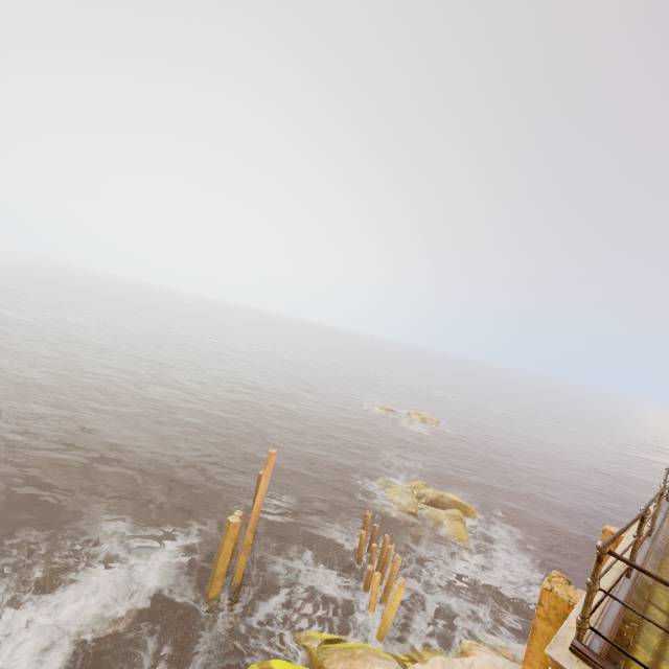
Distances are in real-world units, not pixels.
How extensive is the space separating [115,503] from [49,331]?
4847 centimetres

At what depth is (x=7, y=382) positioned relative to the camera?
1129 inches

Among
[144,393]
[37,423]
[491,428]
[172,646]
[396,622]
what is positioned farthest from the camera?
[491,428]

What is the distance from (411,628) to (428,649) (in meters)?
1.97

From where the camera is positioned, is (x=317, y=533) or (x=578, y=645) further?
(x=317, y=533)

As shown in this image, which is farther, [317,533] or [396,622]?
[317,533]

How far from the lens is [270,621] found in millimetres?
12430

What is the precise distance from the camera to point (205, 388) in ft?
134

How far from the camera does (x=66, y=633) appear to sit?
9.88 m

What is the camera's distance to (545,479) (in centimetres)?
3662

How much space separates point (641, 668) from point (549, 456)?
53990 millimetres

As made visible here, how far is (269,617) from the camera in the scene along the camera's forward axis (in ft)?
41.3

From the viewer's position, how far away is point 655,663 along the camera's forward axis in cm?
316

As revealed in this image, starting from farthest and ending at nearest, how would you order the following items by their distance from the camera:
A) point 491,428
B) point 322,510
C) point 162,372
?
point 491,428
point 162,372
point 322,510

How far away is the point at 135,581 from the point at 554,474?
1712 inches

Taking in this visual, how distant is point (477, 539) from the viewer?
21.3 metres

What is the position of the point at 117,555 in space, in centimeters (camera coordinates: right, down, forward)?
(-888, 905, 1369)

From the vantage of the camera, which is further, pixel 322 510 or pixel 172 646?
pixel 322 510

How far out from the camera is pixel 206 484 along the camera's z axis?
20344 mm

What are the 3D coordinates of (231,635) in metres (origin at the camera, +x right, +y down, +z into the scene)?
(-3.57, 10.42, 11.59)

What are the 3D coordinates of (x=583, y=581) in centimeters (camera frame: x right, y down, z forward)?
(1453, 1441, 1950)

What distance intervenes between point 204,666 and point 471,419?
58.4m

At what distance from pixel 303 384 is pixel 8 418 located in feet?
126
